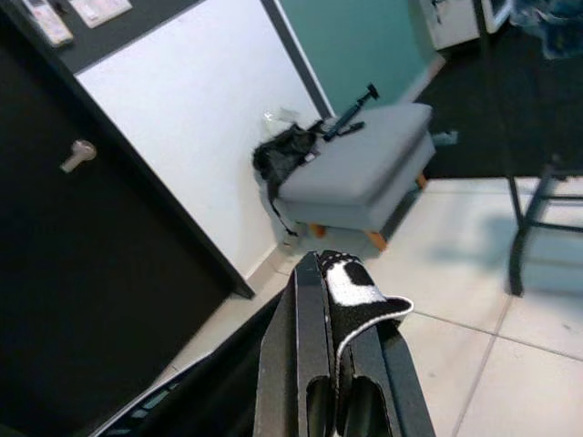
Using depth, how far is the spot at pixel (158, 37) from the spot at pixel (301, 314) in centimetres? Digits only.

125.4

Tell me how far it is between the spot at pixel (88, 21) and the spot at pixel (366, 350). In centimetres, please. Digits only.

122.1

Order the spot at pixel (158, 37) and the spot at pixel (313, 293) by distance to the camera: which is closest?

spot at pixel (313, 293)

